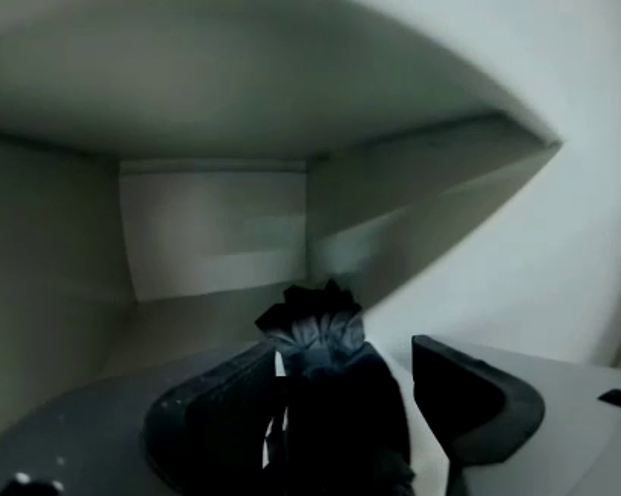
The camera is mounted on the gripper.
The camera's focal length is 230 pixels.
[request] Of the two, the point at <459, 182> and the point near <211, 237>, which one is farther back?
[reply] the point near <211, 237>
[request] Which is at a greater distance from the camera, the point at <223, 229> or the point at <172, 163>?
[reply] the point at <223, 229>
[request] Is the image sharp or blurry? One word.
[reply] Blurry
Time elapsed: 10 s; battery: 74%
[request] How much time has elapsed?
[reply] 10 seconds
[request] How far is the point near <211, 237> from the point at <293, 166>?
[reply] about 166 mm
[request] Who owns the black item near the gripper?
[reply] The photo can't show who owns it.
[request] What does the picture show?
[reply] A dark gripper with a crumpled black item between its fingers, in front of an empty pale compartment.
